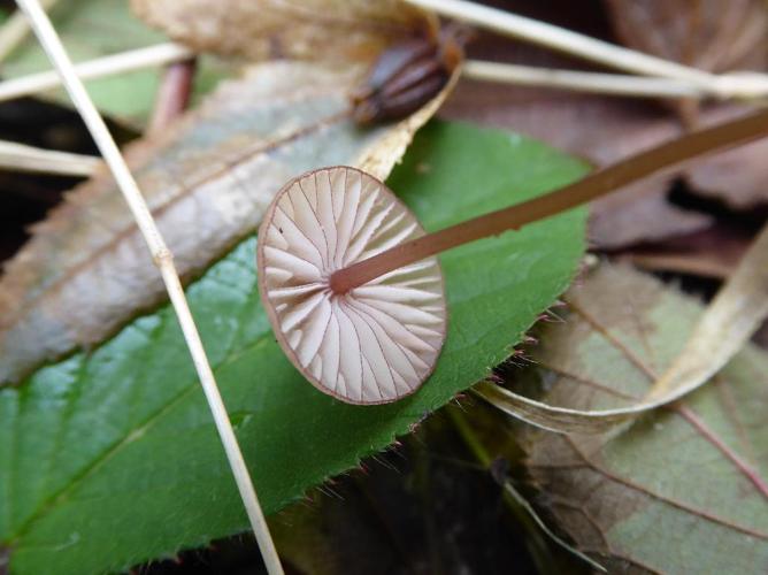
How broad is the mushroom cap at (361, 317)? 0.015 meters
